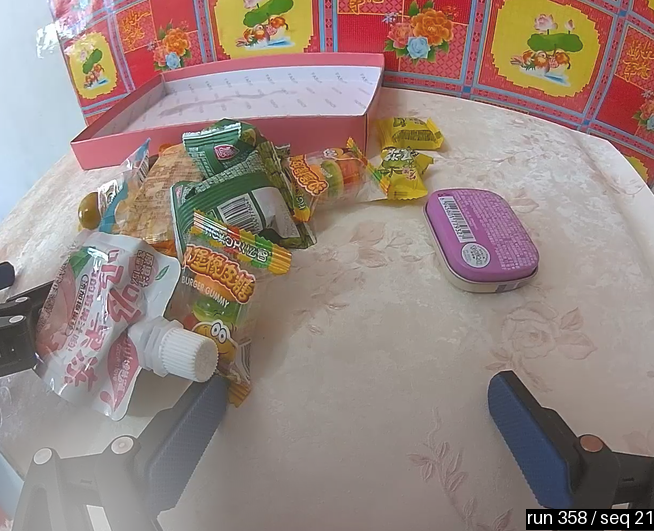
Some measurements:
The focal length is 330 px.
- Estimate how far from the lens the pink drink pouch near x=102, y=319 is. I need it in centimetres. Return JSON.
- {"estimate_cm": 10.1}
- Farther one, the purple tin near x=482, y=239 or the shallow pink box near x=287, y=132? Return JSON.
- {"estimate": "shallow pink box"}
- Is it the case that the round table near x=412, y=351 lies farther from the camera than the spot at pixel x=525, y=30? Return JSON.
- {"estimate": false}
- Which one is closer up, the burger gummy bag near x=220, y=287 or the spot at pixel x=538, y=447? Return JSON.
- {"estimate": "spot at pixel x=538, y=447"}
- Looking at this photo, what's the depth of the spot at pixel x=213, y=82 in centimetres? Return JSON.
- {"estimate_cm": 33.6}
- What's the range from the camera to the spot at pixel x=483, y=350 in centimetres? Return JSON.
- {"estimate_cm": 11.6}
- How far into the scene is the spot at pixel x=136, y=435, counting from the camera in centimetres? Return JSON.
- {"estimate_cm": 10.1}
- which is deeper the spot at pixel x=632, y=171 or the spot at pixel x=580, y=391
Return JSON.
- {"estimate": "spot at pixel x=632, y=171"}
